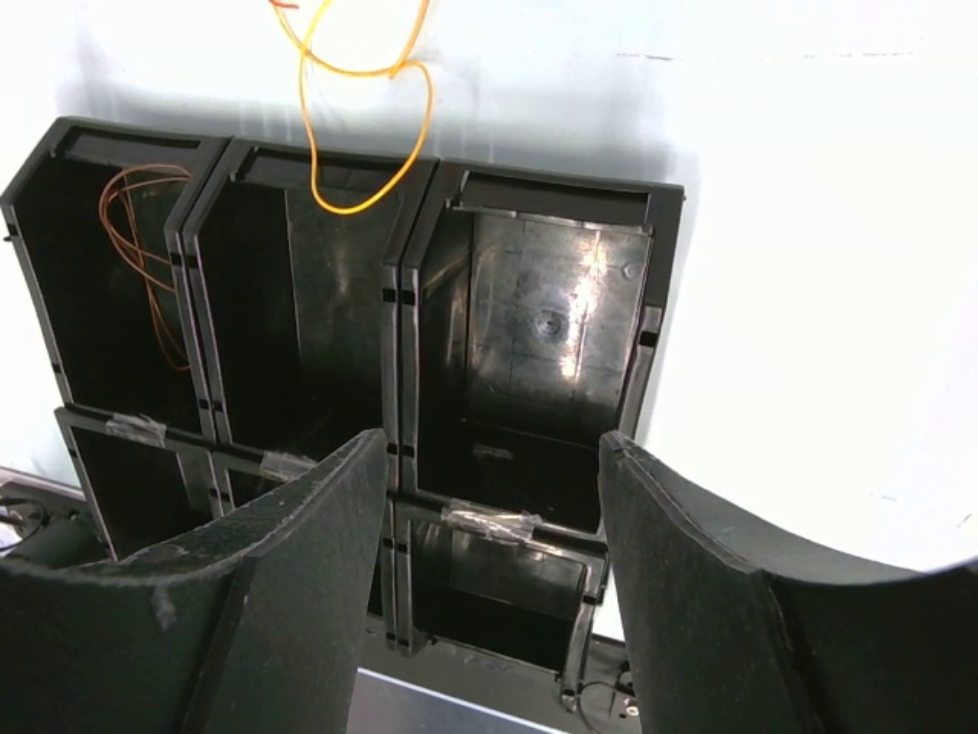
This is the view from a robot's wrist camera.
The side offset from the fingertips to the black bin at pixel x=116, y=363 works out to 26.4 cm left.
